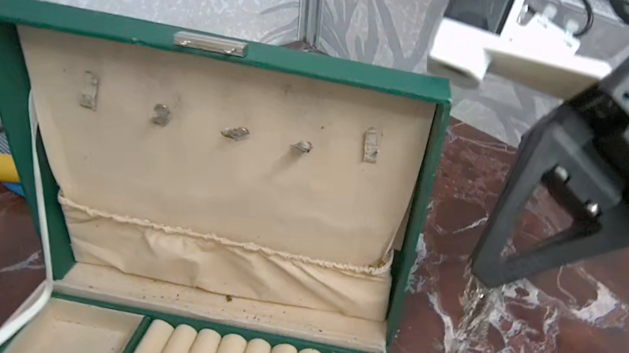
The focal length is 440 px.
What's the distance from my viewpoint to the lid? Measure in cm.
Its depth is about 28.7 centimetres.
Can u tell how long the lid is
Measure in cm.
It measures roughly 25.6 centimetres.
